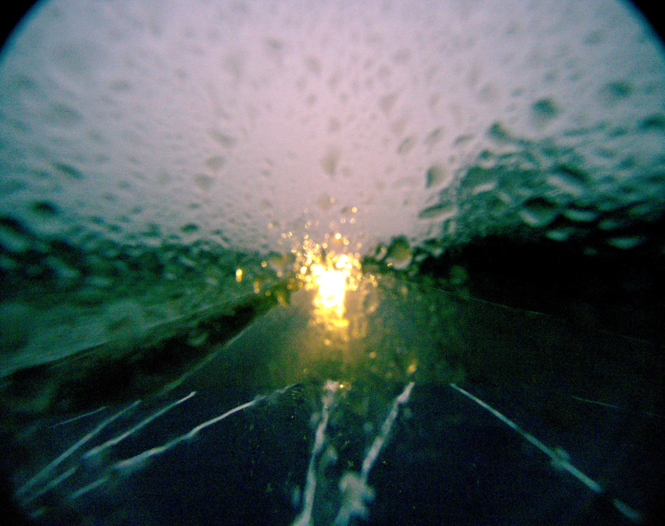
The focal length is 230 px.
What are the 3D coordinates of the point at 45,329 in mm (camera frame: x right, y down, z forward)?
(-21028, 4668, 17026)

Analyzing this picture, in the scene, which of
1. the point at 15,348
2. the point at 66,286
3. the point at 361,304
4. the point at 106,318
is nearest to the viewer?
the point at 361,304

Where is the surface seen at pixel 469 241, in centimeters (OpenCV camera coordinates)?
(1207, -211, 2079)

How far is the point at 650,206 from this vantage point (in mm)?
8441

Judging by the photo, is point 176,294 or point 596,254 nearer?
point 596,254

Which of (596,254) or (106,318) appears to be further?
(106,318)

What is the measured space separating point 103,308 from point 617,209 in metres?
40.9

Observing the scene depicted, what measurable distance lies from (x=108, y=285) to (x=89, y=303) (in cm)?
4744

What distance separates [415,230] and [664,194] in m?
13.9

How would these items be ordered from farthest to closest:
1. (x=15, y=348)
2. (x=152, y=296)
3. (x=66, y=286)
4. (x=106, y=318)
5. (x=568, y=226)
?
1. (x=66, y=286)
2. (x=152, y=296)
3. (x=106, y=318)
4. (x=15, y=348)
5. (x=568, y=226)

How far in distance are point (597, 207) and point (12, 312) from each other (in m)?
47.5

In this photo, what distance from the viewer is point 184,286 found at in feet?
176

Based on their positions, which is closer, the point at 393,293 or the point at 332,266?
the point at 393,293

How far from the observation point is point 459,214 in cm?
2266

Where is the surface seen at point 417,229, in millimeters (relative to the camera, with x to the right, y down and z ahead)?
(887, -378, 2483)

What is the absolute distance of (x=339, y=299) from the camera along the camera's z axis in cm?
1049

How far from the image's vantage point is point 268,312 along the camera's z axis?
864 centimetres

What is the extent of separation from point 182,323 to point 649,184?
2555 centimetres

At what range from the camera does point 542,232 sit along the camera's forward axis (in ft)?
40.7

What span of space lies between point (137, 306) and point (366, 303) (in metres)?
29.6

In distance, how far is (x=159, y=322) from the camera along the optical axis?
61.4ft

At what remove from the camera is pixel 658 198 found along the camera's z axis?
319 inches

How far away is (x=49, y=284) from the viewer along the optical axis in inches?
2698
